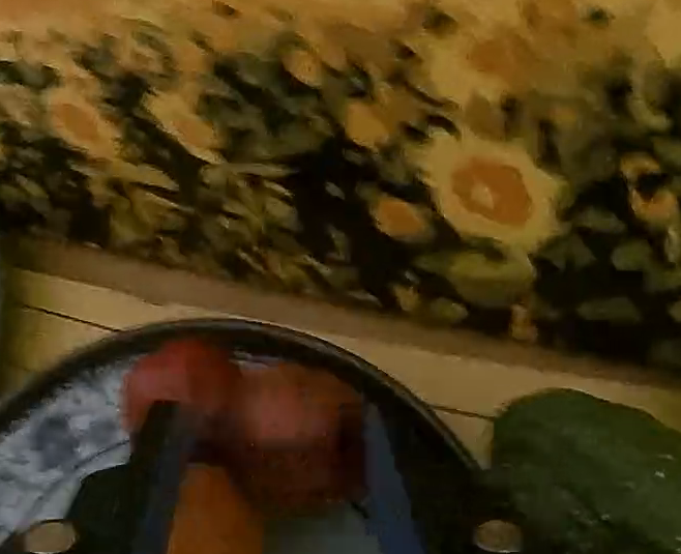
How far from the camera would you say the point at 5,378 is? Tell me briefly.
Estimated at 7.9 inches.
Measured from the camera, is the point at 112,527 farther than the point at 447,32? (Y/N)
N
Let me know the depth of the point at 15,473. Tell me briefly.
About 6.6 inches from the camera.
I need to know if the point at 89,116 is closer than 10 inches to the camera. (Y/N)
Y
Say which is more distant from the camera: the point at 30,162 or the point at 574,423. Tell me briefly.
Probably the point at 30,162.
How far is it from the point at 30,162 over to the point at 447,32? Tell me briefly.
Around 6.0 inches.
